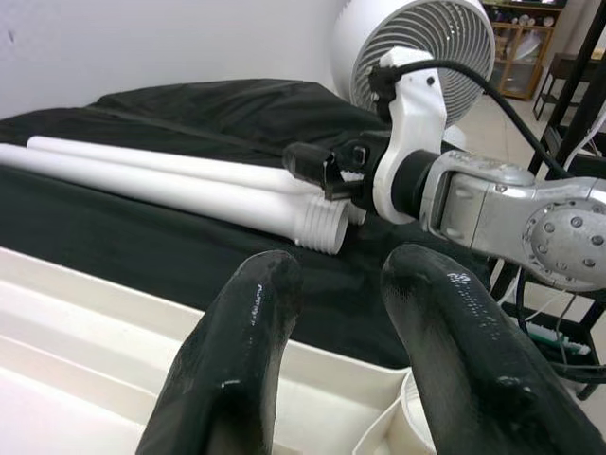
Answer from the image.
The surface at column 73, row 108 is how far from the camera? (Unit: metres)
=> about 0.629 metres
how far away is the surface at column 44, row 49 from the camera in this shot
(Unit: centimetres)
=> about 56.4 centimetres
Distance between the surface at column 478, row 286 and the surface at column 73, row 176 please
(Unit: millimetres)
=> about 481 millimetres
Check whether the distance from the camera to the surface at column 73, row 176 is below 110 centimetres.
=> yes
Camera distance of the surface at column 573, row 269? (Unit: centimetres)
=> about 21.6 centimetres
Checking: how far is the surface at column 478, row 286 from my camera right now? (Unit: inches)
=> about 2.9 inches
